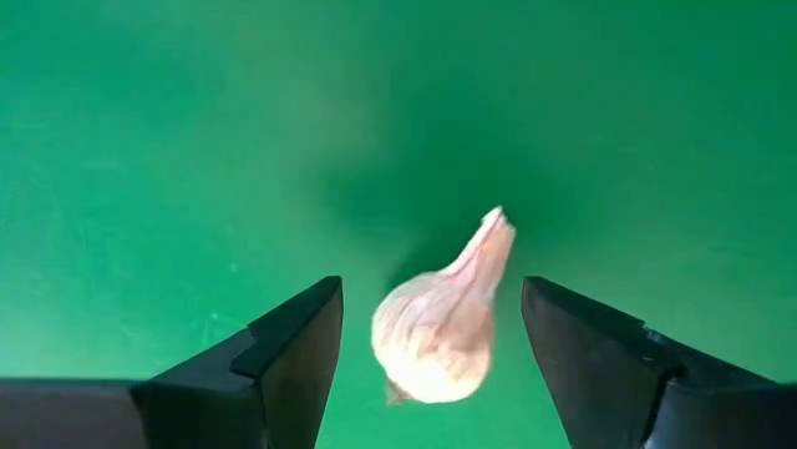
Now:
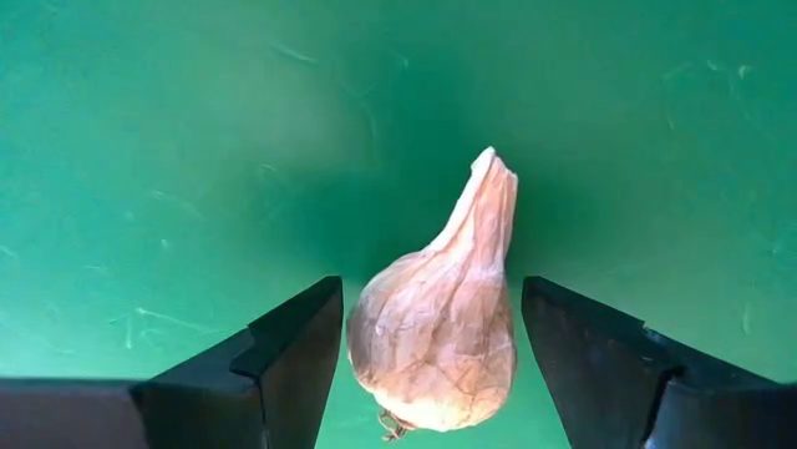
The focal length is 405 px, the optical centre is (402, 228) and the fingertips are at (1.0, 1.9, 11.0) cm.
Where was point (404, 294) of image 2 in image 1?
[420, 302]
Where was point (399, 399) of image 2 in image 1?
[404, 376]
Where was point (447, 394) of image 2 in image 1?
[440, 376]
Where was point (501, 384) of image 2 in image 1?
[479, 373]
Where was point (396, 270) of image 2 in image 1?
[417, 283]
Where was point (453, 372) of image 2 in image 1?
[446, 361]
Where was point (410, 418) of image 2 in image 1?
[409, 390]
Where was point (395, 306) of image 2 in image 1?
[412, 309]
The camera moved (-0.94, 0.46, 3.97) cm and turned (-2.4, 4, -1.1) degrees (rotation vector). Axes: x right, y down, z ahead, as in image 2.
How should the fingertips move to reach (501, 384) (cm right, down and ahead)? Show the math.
Same point in image 1: (479, 373)
Lens distortion: small
Without the rotation = (479, 373) rotated by (2.4, -4, 1.1) degrees = (447, 354)
Disparity in x = 447 − 501 = -54 px
Pixels from centre = 447 − 402 = 45 px
Depth = (focal length × move right − pixels from centre × move ahead) ÷ disparity = (405 × (-0.94) − 45 × 3.97) ÷ (-54) = (-380.7 − 178.65) ÷ (-54) = -559.35 ÷ (-54) = 10.4 cm
Right of the camera = (x − centre x) × depth ÷ focal length = (501 − 402) × 10.4 ÷ 405 = 2.5 cm
Down from the camera = (y − centre y) × depth ÷ focal length = (384 − 228) × 10.4 ÷ 405 = 4.0 cm
Offset = (right, down, depth) − fingertips = (2.5, 4.0, 10.4) − (1.0, 1.9, 11.0) = (1.5, 2.1, -0.6) cm
Between the fingers? no
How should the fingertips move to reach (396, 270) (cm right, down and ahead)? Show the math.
Same point in image 1: (417, 283)
Lens distortion: small
Without the rotation = (417, 283) rotated by (2.4, -4, 1.1) degrees = (388, 266)
Disparity in x = 388 − 396 = -8 px, too small to triangulate
Estimated depth ≈ 10.5 cm
Right of the camera = (x − centre x) × depth ÷ focal length = (396 − 402) × 10.5 ÷ 405 = -0.2 cm
Down from the camera = (y − centre y) × depth ÷ focal length = (270 − 228) × 10.5 ÷ 405 = 1.1 cm
Offset = (right, down, depth) − fingertips = (-0.2, 1.1, 10.5) − (1.0, 1.9, 11.0) = (-1.2, -0.8, -0.5) cm
Between the fingers? yes
